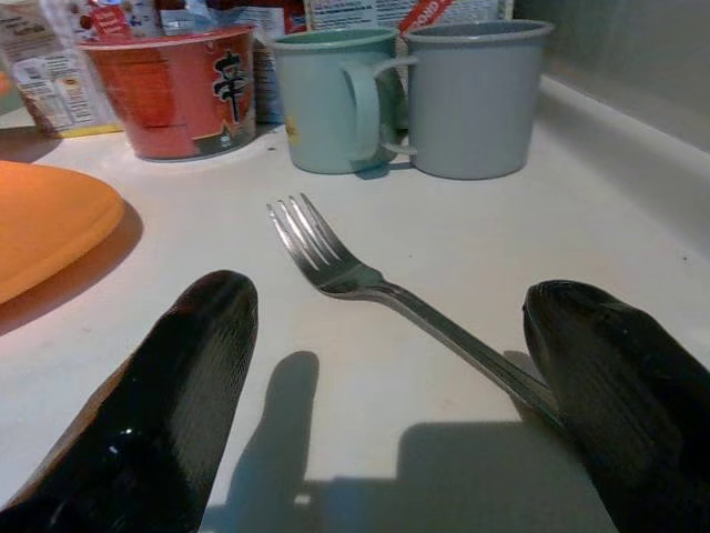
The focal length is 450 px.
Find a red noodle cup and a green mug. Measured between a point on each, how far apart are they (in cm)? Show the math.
Red noodle cup: pixel (181, 89), depth ≈ 32.5 cm
Green mug: pixel (334, 102), depth ≈ 27.6 cm
Gap across the image ≈ 11.6 cm
Depth gap = 32.5 - 27.6 = 4.9 cm
Total distance = √(gap across the image² + depth gap²) = √(11.6² + 4.9²) = 12.6 cm
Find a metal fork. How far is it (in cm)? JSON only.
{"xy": [336, 272], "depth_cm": 19.9}
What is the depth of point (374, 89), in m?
0.254
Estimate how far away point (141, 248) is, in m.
0.234
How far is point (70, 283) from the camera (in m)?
0.208
